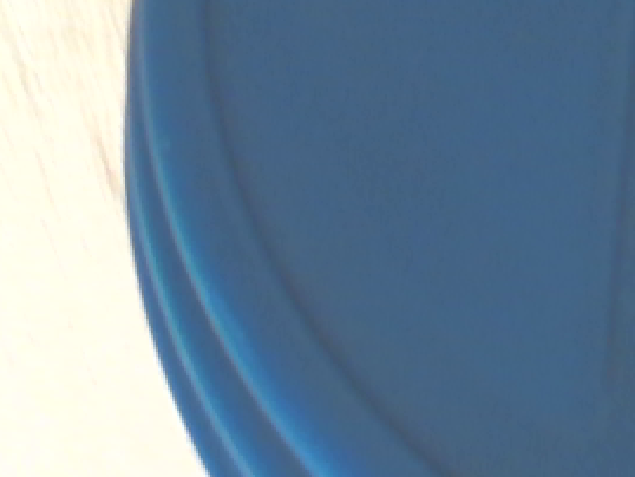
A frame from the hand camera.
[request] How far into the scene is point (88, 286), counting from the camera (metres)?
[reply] Approx. 0.381 metres
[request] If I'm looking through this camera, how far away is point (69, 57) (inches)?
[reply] Approx. 13.5 inches
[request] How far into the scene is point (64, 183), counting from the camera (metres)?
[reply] Approx. 0.362 metres
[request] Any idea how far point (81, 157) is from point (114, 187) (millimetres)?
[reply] Approx. 11 millimetres
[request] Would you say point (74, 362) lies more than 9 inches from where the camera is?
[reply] Yes
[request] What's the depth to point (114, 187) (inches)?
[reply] Approx. 14.3 inches
